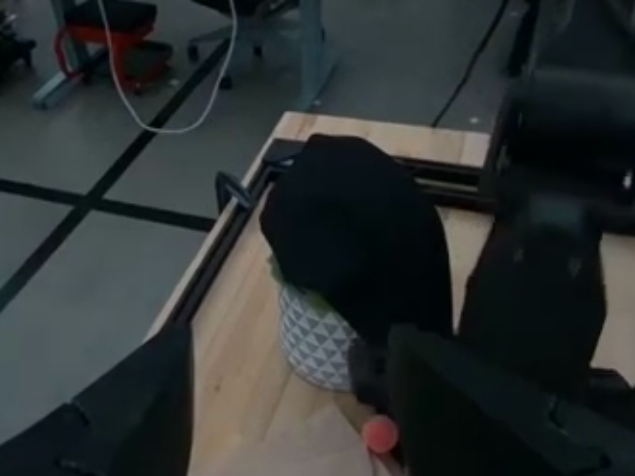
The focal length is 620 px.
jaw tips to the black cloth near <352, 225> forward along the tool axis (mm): 411
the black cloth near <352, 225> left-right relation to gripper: right
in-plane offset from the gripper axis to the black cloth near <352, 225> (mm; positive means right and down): 85, 105
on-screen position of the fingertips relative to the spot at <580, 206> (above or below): below
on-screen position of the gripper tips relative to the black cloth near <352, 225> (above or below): below
